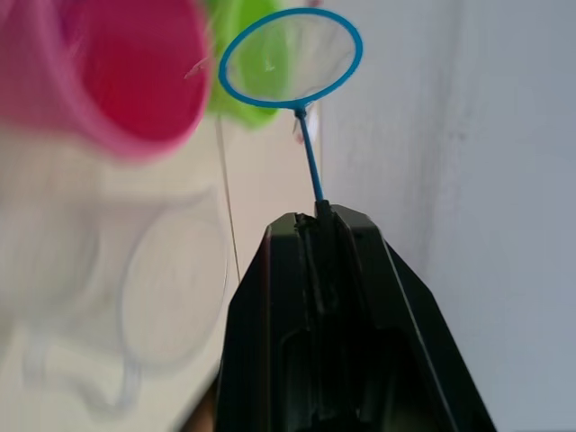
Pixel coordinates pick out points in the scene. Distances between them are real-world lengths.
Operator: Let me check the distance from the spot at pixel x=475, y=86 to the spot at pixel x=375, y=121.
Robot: 18.5 cm
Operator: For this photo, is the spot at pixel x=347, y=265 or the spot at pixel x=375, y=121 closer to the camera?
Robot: the spot at pixel x=347, y=265
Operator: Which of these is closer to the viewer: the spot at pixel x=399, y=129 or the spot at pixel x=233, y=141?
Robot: the spot at pixel x=233, y=141
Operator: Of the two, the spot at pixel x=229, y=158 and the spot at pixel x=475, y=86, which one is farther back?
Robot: the spot at pixel x=475, y=86
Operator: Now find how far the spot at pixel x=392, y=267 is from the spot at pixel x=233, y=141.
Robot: 34.9 cm
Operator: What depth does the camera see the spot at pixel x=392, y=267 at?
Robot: 6.4 cm
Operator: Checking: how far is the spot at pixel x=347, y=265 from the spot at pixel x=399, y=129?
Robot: 68.9 cm
